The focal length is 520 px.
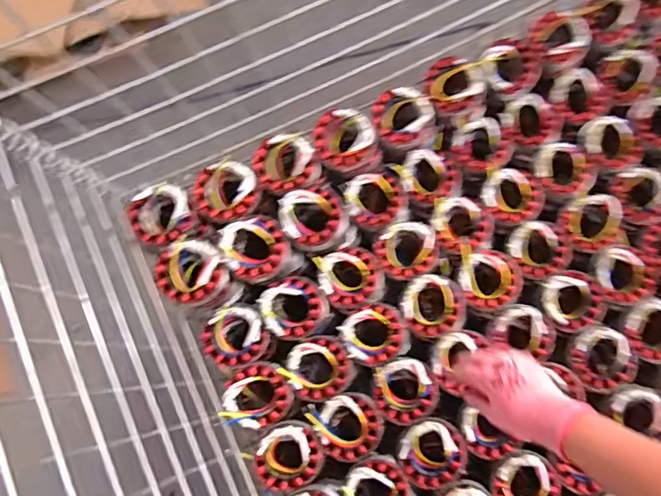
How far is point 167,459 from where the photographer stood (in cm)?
55.9

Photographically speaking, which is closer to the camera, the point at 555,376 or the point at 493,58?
the point at 555,376

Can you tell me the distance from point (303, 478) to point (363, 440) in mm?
91

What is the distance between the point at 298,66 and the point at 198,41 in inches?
5.67

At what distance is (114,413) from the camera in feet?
1.72

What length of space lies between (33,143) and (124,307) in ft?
0.63

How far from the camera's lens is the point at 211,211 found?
0.77 m

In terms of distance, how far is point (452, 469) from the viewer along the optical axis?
0.66m

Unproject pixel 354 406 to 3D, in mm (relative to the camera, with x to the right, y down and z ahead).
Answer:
(35, 210, 692)

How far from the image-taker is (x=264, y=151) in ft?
2.47

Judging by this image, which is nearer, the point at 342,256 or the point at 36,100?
the point at 36,100

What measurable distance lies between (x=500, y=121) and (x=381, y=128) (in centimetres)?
18.4

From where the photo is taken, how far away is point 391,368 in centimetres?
69.0

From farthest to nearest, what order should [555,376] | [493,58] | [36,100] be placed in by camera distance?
[493,58], [555,376], [36,100]

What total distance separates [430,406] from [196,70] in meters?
0.50

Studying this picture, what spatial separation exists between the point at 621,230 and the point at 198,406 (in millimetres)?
629

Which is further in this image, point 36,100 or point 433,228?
point 433,228

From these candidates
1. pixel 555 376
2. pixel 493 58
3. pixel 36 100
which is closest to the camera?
pixel 36 100

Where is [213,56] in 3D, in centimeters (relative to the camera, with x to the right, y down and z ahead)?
(-11.8, -20.1, 58.1)

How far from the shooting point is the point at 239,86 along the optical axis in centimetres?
64.1

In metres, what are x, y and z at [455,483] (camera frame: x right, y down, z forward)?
(0.164, 0.307, 0.656)

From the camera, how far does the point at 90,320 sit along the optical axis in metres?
0.56

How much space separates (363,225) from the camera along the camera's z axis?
0.77 metres
